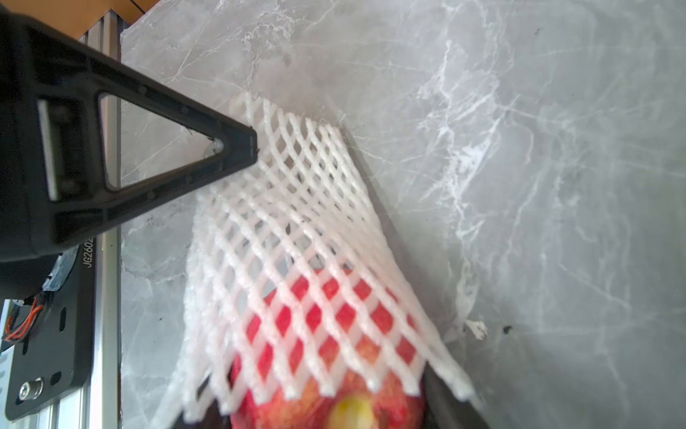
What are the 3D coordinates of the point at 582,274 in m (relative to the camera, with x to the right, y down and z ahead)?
(0.089, 0.021, 0.111)

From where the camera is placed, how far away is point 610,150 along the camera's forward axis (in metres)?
0.120

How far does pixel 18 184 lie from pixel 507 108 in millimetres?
187

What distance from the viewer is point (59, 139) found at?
82mm

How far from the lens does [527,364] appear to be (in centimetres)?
10.9

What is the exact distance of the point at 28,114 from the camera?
7.5 centimetres

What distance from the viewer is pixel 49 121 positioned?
78mm

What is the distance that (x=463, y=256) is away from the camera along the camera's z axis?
126 millimetres

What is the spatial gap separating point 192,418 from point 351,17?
8.54 inches

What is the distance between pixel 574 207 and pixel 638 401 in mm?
62

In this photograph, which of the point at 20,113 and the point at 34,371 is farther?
the point at 34,371

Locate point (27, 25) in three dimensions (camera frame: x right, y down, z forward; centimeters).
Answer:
(-8.6, -4.8, 7.1)

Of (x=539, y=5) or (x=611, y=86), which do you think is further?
(x=539, y=5)

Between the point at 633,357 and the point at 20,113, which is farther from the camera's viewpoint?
the point at 633,357

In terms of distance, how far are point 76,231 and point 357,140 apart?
0.128m

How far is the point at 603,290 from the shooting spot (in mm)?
108

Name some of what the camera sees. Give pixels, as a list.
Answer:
- white foam mesh sleeve (284,221)

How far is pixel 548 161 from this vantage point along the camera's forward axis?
126 millimetres
